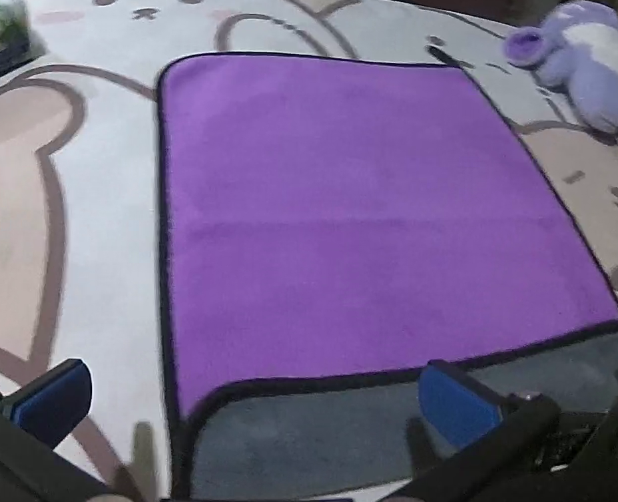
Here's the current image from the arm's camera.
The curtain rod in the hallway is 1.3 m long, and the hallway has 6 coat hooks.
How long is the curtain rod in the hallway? The curtain rod in the hallway is 1.3 m long.
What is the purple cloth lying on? The purple cloth is lying on a pale surface printed with cartoon drawings.
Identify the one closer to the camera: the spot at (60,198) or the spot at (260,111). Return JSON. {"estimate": "spot at (60,198)"}
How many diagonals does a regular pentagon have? Five diagonals
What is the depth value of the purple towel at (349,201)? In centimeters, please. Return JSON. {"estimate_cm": 30.1}
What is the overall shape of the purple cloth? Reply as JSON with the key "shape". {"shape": "rectangle"}
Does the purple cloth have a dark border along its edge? Yes, the purple cloth has a dark border.
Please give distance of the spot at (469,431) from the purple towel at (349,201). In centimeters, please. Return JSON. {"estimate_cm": 20.1}
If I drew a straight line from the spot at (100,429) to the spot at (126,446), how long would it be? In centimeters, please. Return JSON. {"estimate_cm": 1.4}
